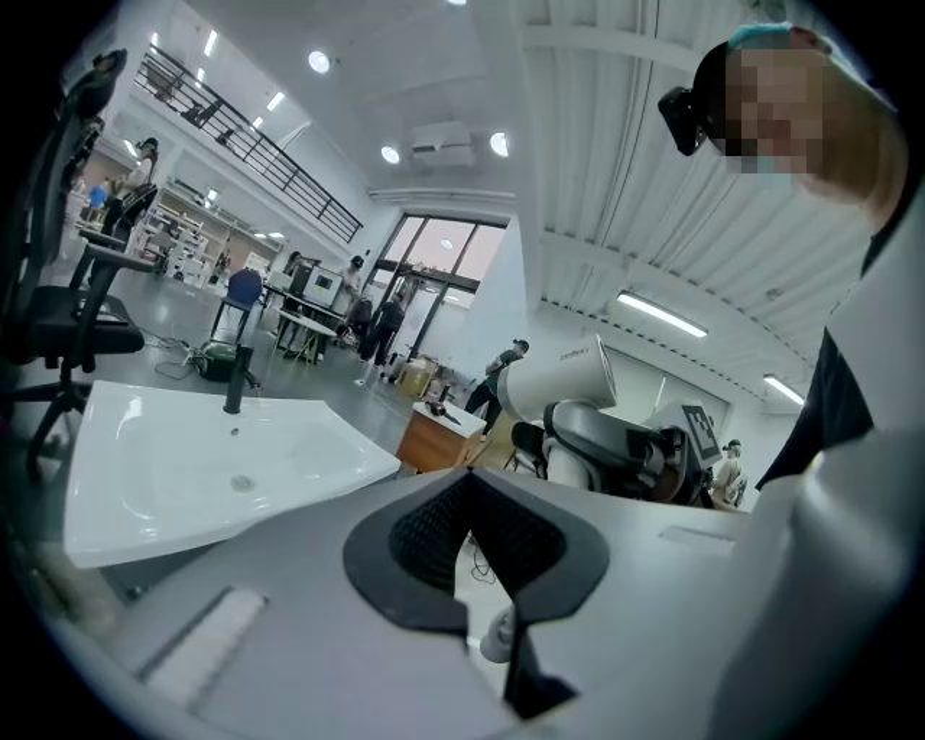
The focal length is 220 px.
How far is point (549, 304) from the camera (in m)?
3.793
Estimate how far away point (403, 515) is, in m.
0.063
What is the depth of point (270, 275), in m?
2.416
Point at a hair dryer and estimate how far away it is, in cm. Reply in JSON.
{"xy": [557, 388], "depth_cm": 17.7}
